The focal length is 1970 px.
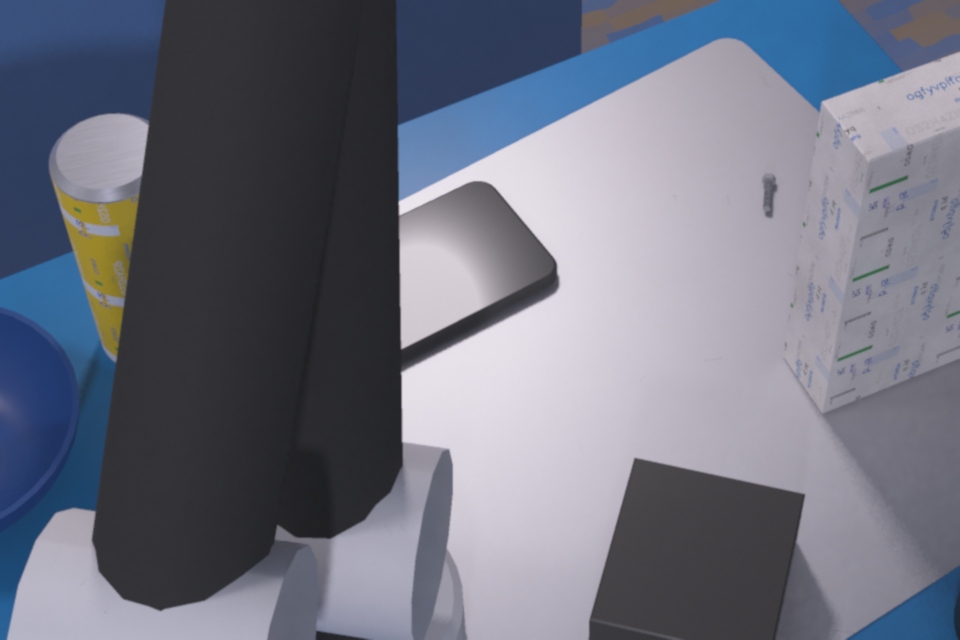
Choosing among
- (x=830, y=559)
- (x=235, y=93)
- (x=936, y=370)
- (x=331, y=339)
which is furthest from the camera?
(x=936, y=370)

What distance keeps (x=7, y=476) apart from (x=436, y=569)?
9.26 inches

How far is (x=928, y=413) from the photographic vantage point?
93.6cm

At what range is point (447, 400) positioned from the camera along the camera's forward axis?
94.9cm

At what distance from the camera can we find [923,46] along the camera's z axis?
1.988 meters

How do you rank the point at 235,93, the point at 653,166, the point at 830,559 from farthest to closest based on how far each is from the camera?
the point at 653,166
the point at 830,559
the point at 235,93

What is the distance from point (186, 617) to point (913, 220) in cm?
37.0

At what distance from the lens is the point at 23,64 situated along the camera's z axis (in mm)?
1287

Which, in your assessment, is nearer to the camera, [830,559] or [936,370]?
[830,559]

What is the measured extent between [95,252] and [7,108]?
1.490 feet

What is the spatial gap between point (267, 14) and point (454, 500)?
37.0 centimetres

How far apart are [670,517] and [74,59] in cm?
62.4

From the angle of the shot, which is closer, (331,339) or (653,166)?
(331,339)

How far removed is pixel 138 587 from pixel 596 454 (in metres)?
0.324

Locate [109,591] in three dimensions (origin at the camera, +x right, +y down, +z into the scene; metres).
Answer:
(-0.123, 0.090, 0.655)

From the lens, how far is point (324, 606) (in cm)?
77.0

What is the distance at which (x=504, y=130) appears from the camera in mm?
1057

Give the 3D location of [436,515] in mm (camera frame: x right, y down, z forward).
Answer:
(-17, 78, 792)

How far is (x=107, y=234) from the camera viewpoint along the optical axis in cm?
87.7

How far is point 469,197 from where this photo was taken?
1.017 metres

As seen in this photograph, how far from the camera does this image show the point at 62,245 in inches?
56.12

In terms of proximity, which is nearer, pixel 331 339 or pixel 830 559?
pixel 331 339

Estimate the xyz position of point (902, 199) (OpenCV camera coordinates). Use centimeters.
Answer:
(17.7, -5.1, 82.8)
